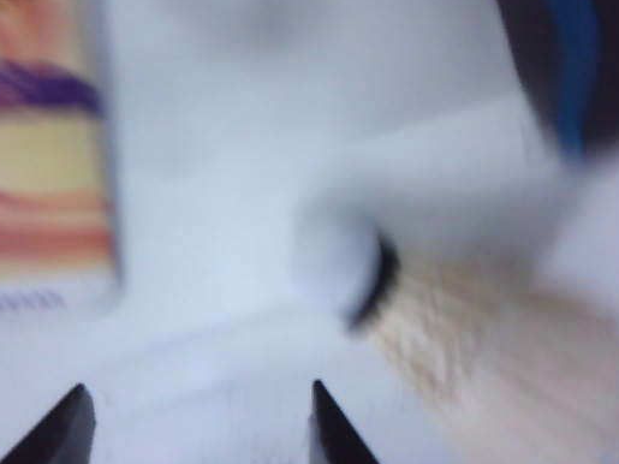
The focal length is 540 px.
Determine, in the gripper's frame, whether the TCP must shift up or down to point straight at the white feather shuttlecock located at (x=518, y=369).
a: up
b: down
b

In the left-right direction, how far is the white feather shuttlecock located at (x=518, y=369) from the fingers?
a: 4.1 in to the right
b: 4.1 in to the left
a

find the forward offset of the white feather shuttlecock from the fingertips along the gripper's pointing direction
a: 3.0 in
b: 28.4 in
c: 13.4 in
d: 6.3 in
a

